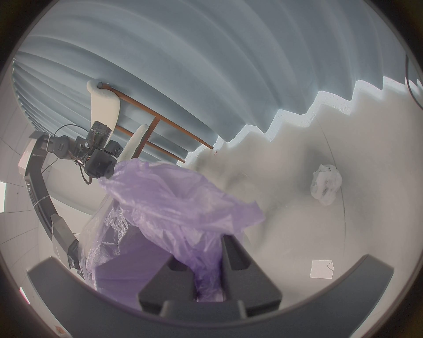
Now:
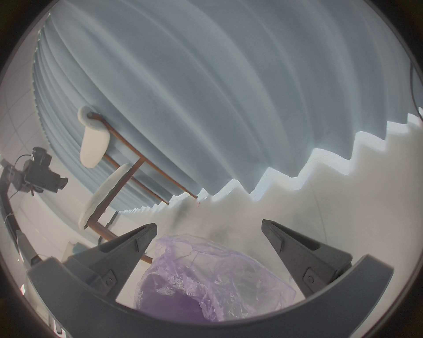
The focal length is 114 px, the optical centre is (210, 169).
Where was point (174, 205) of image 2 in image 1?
[190, 162]
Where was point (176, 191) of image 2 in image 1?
[191, 147]
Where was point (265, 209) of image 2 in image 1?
[280, 144]
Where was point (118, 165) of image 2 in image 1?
[131, 131]
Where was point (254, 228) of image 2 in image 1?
[272, 161]
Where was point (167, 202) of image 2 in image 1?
[183, 161]
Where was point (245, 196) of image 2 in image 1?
[260, 137]
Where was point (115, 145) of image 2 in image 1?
[125, 113]
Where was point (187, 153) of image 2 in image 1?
[203, 102]
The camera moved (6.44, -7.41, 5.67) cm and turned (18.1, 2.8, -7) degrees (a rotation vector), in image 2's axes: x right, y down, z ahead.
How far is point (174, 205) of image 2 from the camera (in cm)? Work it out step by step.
In image 1: (190, 162)
Lens distortion: small
With the camera's turn undone = (190, 162) rotated by (-18.1, -2.8, 7) degrees = (182, 196)
Parallax in y = 196 - 205 = -9 px, too small to triangulate
Estimated depth ≈ 81.5 cm
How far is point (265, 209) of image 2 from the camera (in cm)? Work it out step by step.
In image 1: (280, 144)
Lens distortion: too large to triangulate
Estimated depth ≈ 36.2 cm
